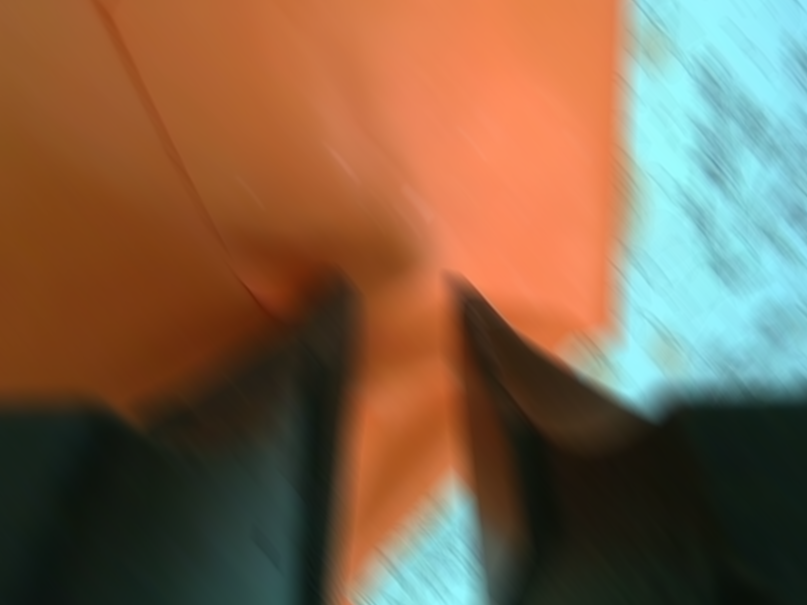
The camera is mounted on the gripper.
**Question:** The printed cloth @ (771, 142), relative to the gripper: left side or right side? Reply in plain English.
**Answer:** Horizontally, the printed cloth @ (771, 142) is offset from the gripper to the right.

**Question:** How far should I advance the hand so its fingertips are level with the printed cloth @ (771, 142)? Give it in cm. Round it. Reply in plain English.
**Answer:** The forward offset of the printed cloth @ (771, 142) from the gripper's fingertips along the tool axis is 9cm.

